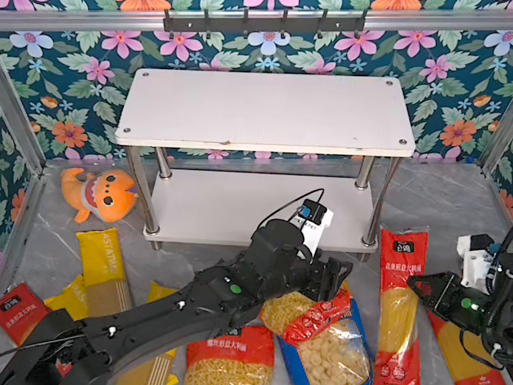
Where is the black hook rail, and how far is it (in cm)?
(203, 24), 93.7 cm
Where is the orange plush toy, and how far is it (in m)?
(111, 195), 1.058 m
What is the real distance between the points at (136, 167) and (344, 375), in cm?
52.9
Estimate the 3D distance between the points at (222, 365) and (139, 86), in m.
0.546
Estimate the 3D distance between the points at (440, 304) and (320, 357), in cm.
25.4
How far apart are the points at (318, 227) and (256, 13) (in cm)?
48.1
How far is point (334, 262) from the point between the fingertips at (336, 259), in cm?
9.1
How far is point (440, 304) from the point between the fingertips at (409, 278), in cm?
10.9
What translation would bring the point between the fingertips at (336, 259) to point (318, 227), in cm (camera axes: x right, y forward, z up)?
-4.4, -8.6, 5.8
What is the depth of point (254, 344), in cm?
88.6
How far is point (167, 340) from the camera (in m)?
0.545
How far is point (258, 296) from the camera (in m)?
0.639
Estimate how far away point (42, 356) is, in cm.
50.1
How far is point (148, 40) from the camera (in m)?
1.002
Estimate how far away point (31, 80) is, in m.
1.084
